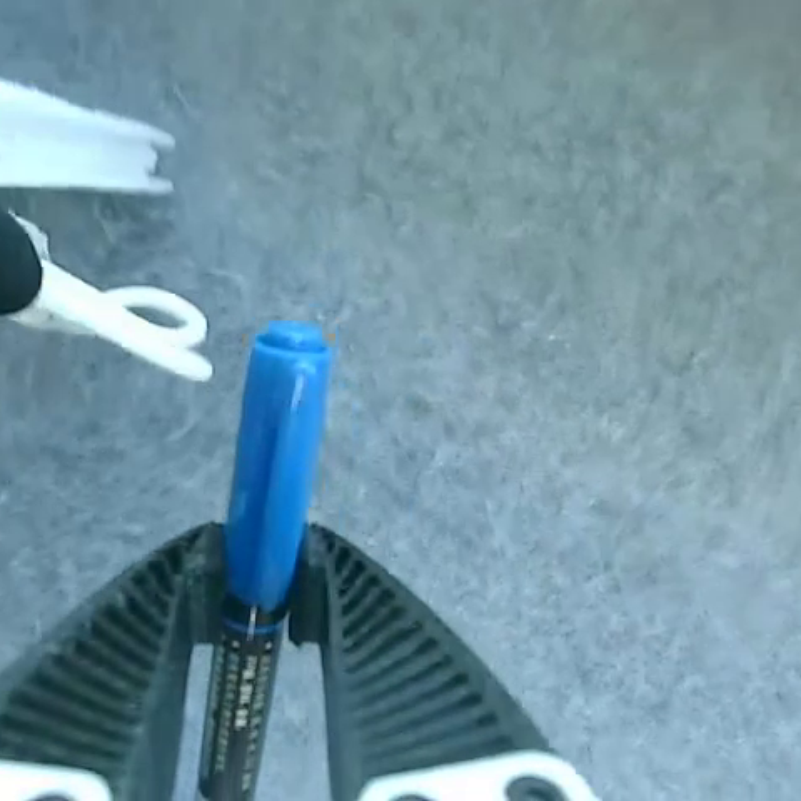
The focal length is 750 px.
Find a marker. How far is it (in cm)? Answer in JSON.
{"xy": [284, 408], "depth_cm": 11.3}
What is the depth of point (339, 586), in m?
0.112
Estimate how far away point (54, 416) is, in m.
0.281
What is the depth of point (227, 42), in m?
0.294
